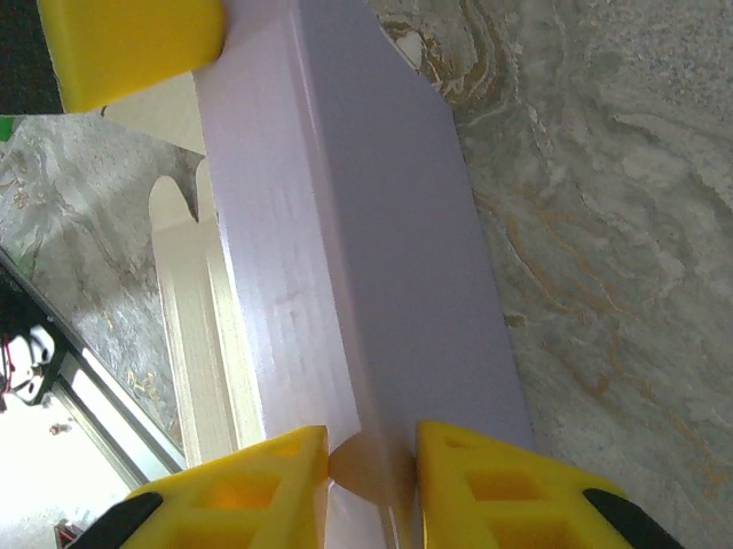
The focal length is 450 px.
Query: depth from camera for pixel (92, 297)
Result: It's 35.1 cm away.
Query: What's the distance between pixel (268, 150) and pixel (92, 297)?
Result: Just about 32.0 cm.
Query: What depth would a depth sensor at the camera report for pixel (439, 492)?
Result: Its depth is about 6.6 cm.
Query: distance pixel (36, 173) and pixel (459, 444)
Result: Estimated: 45.1 cm.
Query: distance from camera to pixel (317, 56)?
Result: I'd say 10.3 cm.
